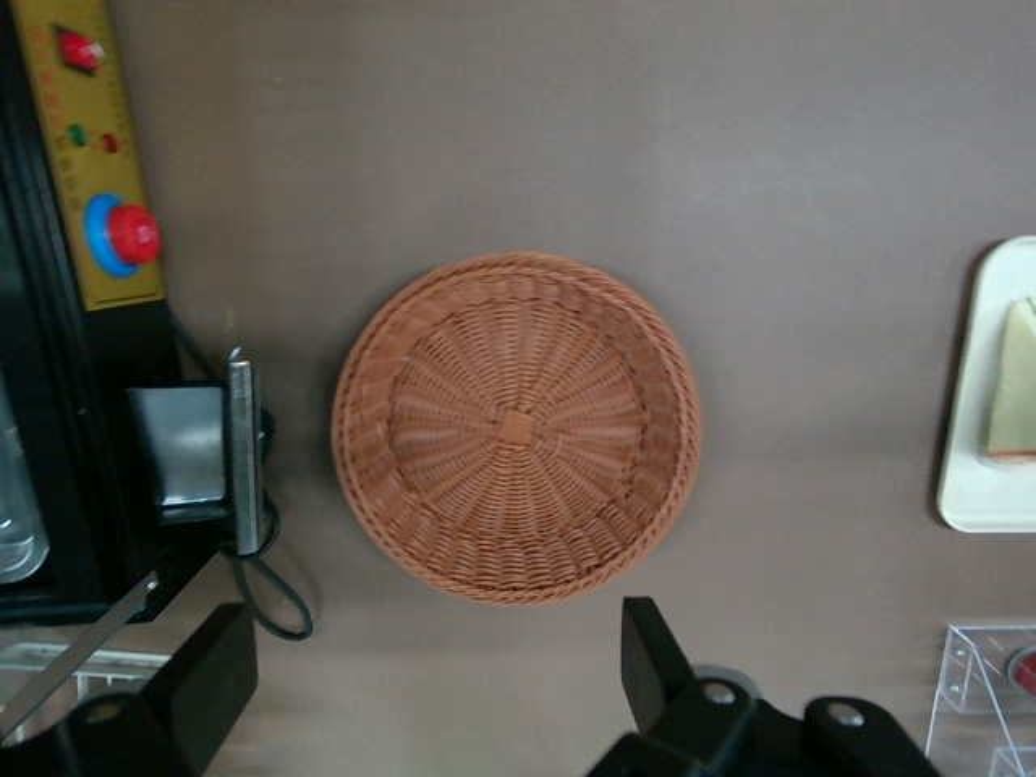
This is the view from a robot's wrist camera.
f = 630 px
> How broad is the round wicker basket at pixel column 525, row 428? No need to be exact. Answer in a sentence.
Side to side, the width of the round wicker basket at pixel column 525, row 428 is about 29 cm.
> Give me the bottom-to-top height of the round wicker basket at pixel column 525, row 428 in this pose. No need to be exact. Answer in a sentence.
The round wicker basket at pixel column 525, row 428 stands 6 cm high.
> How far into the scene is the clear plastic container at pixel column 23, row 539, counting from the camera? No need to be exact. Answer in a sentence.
Looking through the camera, the clear plastic container at pixel column 23, row 539 is about 44 cm away.
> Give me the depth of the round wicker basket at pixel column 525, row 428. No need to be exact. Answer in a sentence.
The estimated depth of the round wicker basket at pixel column 525, row 428 from the camera is 54 cm.
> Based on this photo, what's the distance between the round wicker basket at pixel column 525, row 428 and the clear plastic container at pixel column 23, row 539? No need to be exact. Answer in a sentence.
The distance of the round wicker basket at pixel column 525, row 428 from the clear plastic container at pixel column 23, row 539 is about 37 cm.
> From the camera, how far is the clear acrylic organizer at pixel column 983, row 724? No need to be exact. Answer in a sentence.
The distance between the lens and the clear acrylic organizer at pixel column 983, row 724 is 64 cm.
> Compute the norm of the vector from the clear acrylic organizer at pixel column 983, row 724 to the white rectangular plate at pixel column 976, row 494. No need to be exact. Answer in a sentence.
The distance from the clear acrylic organizer at pixel column 983, row 724 to the white rectangular plate at pixel column 976, row 494 is 26 cm.
